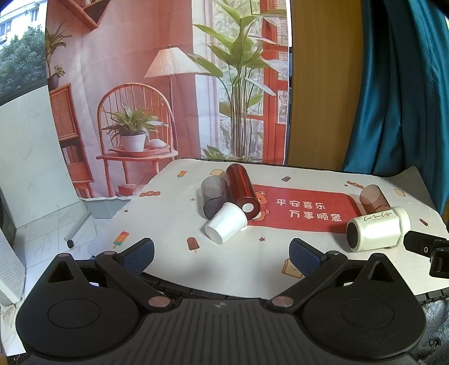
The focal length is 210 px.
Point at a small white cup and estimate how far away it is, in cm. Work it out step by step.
Pixel: (226, 226)
Edge pixels: (212, 241), (240, 209)
Span in the image = sqrt((240 - 212)**2 + (241 - 209)**2) = 43 px
True span ~ 8.5 cm
Distance = focal length * true span / span in the image = 210 * 8.5 / 43 = 41.5 cm
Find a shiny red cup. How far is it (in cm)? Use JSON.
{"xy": [242, 191], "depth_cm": 47.4}
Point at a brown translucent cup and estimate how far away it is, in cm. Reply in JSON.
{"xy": [373, 198], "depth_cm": 42.7}
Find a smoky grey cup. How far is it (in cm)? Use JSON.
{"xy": [215, 196], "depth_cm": 45.0}
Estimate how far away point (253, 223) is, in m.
0.455
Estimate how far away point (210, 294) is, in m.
0.311
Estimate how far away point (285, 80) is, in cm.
74.2
